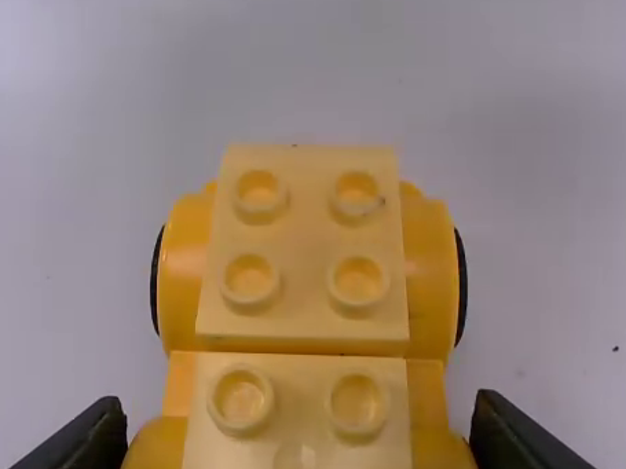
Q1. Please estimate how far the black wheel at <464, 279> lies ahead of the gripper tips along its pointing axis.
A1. 1.8 centimetres

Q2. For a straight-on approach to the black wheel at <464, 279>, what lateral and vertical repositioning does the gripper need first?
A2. right: 3.1 centimetres / up: 1.9 centimetres

